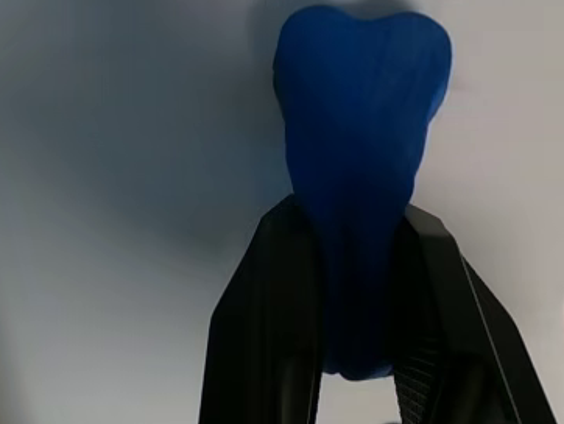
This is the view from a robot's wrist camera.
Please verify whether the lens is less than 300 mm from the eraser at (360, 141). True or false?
true
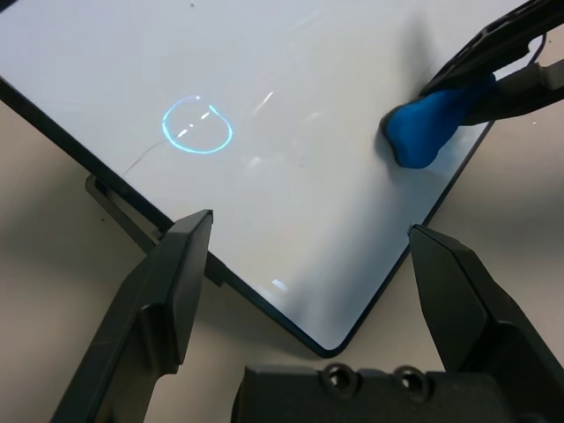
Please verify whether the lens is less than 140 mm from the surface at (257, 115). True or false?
false
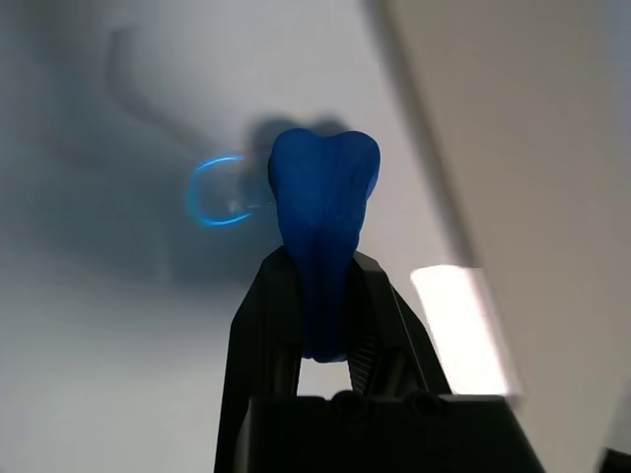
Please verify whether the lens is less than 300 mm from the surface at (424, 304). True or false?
true
